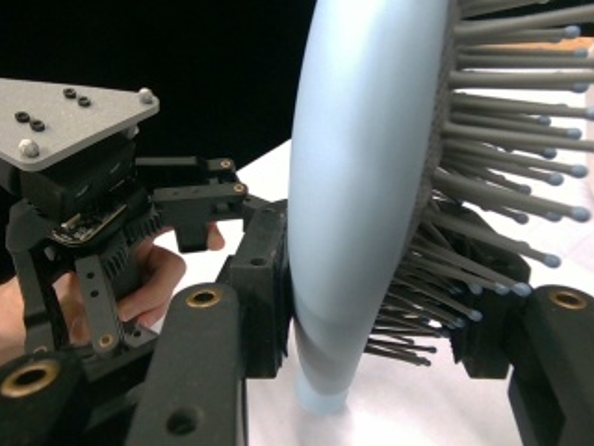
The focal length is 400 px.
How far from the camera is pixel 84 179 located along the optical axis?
171mm

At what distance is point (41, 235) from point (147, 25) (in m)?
0.912

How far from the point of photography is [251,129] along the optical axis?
116.9cm

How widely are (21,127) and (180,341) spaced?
13.9 cm

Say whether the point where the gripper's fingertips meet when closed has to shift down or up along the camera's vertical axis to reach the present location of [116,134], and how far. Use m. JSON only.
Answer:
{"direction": "up", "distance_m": 0.045}

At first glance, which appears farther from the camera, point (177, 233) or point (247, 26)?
point (247, 26)

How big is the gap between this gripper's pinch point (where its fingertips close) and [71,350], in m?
0.123

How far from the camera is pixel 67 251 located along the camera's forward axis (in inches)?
7.49

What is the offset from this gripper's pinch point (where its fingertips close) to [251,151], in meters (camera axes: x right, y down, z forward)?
(-0.148, -0.215, 1.085)

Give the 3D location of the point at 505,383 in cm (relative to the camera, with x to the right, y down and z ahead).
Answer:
(10.9, 8.4, 20.1)

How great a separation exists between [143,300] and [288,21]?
1054 mm

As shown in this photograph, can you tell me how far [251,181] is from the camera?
486 mm

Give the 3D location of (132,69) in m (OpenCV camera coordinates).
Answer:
(-0.379, -0.356, 0.965)

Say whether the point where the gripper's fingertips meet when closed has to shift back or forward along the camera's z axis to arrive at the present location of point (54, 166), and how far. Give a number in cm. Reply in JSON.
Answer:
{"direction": "forward", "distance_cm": 5.4}

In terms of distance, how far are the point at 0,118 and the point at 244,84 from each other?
101.0 centimetres

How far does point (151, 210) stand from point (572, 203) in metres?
0.273

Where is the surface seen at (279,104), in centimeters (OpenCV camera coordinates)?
(-4.9, -34.4, 118.4)

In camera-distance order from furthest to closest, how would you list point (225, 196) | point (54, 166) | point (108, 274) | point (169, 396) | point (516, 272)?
point (225, 196) → point (108, 274) → point (54, 166) → point (516, 272) → point (169, 396)

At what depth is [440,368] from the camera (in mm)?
222

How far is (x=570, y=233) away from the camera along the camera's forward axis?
9.88 inches

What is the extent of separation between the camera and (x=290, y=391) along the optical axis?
0.832 feet

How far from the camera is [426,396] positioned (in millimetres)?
214

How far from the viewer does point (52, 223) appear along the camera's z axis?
19.0 cm

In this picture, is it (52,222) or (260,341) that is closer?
(260,341)

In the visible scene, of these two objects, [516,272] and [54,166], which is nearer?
[516,272]

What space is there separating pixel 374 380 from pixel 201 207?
0.460 ft

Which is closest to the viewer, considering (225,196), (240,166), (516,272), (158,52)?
(516,272)
